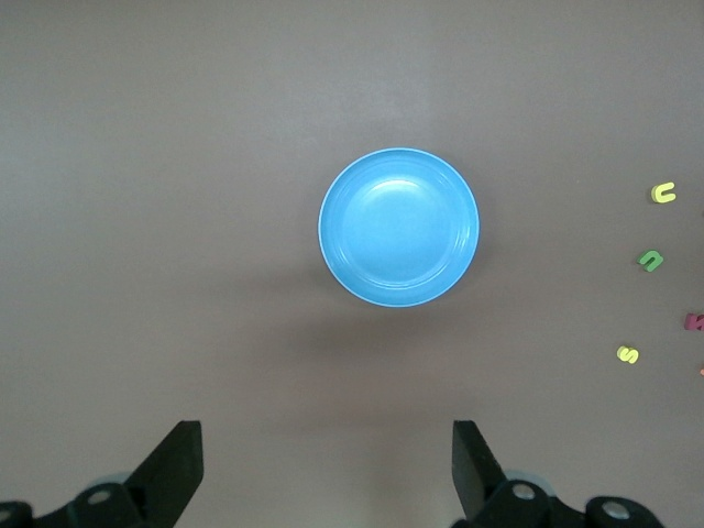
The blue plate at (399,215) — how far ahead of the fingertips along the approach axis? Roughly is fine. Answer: 0.38 meters.
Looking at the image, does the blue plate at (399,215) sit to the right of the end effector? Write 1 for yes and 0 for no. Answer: 1
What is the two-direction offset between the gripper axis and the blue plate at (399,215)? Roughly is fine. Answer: 0.07 meters right and 0.10 meters up.
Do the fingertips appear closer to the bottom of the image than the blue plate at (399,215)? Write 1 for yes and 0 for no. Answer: 1.
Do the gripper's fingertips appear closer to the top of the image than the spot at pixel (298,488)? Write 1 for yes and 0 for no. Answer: 1.
